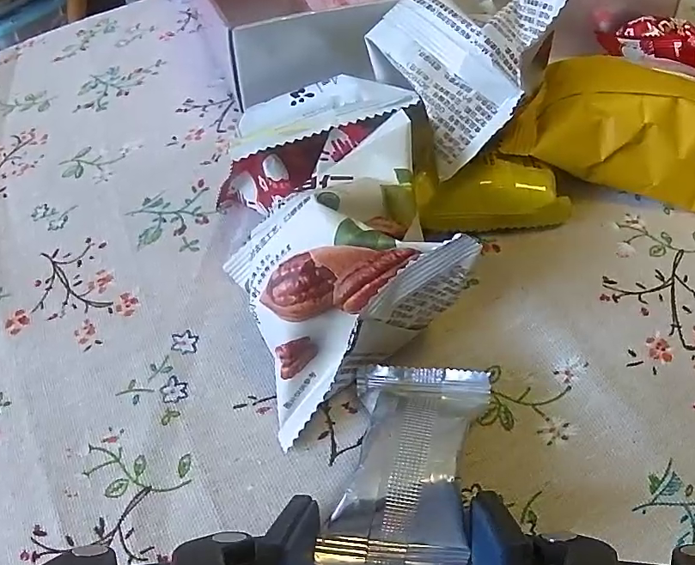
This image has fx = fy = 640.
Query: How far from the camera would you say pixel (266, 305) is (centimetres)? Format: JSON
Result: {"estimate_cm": 17}
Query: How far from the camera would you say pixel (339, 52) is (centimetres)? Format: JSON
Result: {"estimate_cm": 27}
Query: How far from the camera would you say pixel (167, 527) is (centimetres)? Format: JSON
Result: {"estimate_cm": 16}
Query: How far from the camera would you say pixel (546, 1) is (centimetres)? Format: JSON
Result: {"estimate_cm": 19}
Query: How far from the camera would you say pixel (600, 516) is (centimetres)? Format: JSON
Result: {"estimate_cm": 16}
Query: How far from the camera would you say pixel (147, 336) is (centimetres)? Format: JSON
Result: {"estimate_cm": 21}
